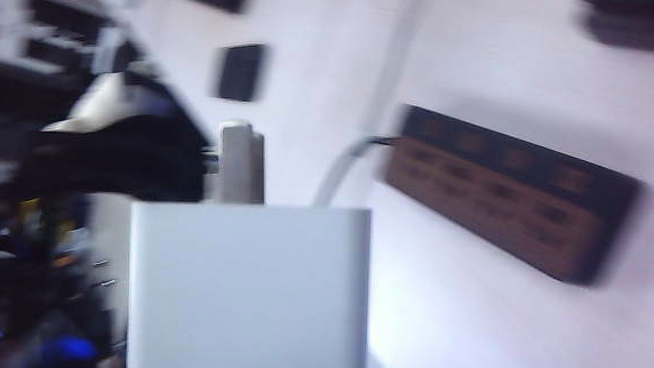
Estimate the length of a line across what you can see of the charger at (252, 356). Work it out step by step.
Physical size ≈ 4.3 cm
Edge pixels: (128, 353), (365, 359)
Size in the image = √((365 − 128)² + (359 − 353)²) = 237 px
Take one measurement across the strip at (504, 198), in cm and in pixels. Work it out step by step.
Physical size ≈ 6.9 cm
Edge pixels: (488, 240), (527, 142)
Size in the image = √((527 − 488)² + (240 − 142)²) = 105 px
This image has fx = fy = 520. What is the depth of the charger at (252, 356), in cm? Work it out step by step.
Distance from the camera = focal length × physical size ÷ size in the image = 520 × 4.3 ÷ 237 = 9.4 cm
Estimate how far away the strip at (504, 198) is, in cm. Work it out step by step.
Distance from the camera = focal length × physical size ÷ size in the image = 520 × 6.9 ÷ 105 = 34.2 cm
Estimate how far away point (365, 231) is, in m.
0.099
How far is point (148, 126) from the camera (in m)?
2.025
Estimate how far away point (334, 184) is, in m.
0.576
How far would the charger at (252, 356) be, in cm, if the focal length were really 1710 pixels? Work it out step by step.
Distance from the camera = focal length × physical size ÷ size in the image = 1710 × 4.3 ÷ 237 = 31.0 cm
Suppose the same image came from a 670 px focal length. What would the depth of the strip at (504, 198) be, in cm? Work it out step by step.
Distance from the camera = focal length × physical size ÷ size in the image = 670 × 6.9 ÷ 105 = 44.0 cm
